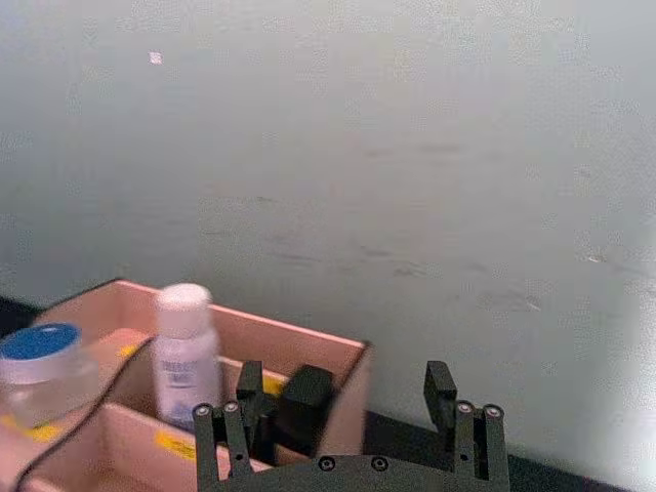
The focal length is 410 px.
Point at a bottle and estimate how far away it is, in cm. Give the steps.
Pixel: (188, 378)
Endpoints: (153, 359), (215, 356)
Apparent span = sqrt((215 - 153)^2 + (359 - 356)^2) = 62 px
Physical span: about 4.2 cm
Depth = focal length * physical span / apparent span = 410 * 4.2 / 62 = 27.8 cm
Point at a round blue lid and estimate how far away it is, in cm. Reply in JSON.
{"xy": [42, 340], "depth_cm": 29.6}
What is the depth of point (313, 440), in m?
0.248
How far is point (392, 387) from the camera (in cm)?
44.3
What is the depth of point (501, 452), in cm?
11.8
